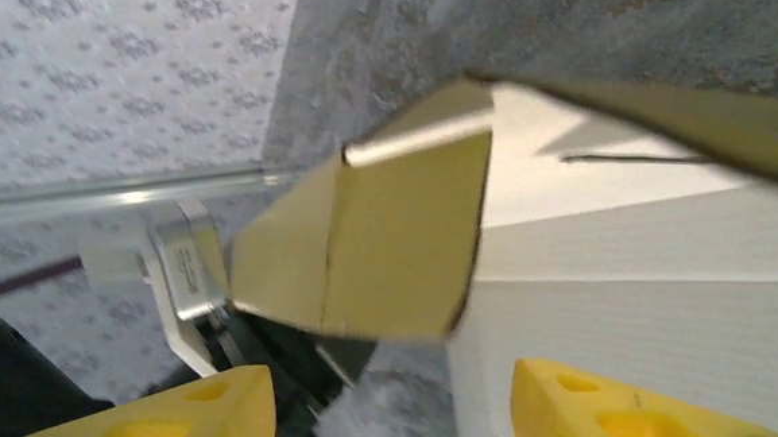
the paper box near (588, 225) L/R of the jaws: right
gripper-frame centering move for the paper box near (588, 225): right: 8.2 centimetres; down: 3.3 centimetres
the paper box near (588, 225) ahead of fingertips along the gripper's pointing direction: 11.8 centimetres
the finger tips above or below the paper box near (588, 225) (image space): below
